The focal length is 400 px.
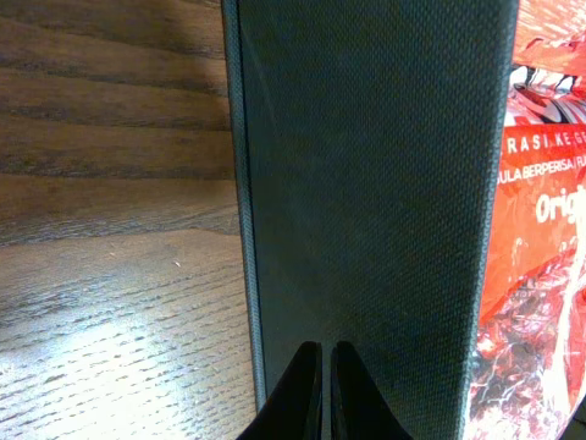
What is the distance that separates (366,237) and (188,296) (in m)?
0.065

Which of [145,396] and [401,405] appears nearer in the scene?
[401,405]

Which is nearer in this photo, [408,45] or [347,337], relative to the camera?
[408,45]

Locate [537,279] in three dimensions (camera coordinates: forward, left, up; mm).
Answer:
(93, -61, -15)

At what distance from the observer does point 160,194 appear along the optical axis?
4.29 inches

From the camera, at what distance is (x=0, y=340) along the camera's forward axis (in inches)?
3.84

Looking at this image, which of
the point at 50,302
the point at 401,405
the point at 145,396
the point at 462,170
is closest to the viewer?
the point at 462,170

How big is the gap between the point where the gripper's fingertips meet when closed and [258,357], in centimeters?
5.1

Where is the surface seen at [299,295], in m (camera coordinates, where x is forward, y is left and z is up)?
(0.106, -0.002, -0.020)

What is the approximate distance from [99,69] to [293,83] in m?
0.045

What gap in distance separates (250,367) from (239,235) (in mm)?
50

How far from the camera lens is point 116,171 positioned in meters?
0.102

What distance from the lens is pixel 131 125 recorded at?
0.101 metres

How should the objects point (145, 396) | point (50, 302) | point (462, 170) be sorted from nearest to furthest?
point (462, 170)
point (50, 302)
point (145, 396)

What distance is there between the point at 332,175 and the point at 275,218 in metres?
0.030

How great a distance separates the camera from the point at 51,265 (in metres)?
0.099

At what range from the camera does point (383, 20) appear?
0.208 ft

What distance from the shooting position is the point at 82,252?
102 mm

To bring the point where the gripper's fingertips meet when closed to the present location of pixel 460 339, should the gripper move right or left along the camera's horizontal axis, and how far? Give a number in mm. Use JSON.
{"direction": "right", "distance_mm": 22}

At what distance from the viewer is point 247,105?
10.9cm

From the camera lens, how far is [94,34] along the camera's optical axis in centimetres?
9.2

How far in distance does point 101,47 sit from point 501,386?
4.94 inches

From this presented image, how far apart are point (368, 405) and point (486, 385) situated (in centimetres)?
4.6

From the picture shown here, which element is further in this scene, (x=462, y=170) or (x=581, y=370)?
(x=581, y=370)

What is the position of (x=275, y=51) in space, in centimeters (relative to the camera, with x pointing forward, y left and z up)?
(9.2, 0.4, 3.9)

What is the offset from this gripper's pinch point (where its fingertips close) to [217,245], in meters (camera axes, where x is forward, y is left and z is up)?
(0.027, 0.029, 0.027)

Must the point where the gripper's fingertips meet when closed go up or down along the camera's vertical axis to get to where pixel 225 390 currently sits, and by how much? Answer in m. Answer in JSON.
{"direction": "down", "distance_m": 0.024}
